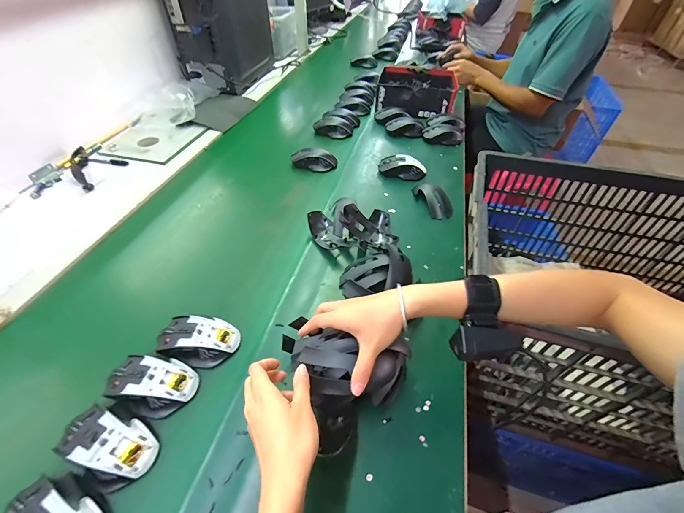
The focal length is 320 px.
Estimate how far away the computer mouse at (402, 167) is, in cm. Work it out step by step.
Edge pixels: (378, 164), (426, 173)
True span ≈ 12.3 cm
Span in the image = sqrt((426 - 378)^2 + (173 - 164)^2) = 49 px
Distance from the camera = focal length * true span / span in the image = 320 * 12.3 / 49 = 80.3 cm
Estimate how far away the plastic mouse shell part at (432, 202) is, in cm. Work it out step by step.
Edge pixels: (420, 184), (449, 218)
True span ≈ 9.9 cm
Span in the image = sqrt((449 - 420)^2 + (218 - 184)^2) = 45 px
Distance from the camera = focal length * true span / span in the image = 320 * 9.9 / 45 = 70.4 cm
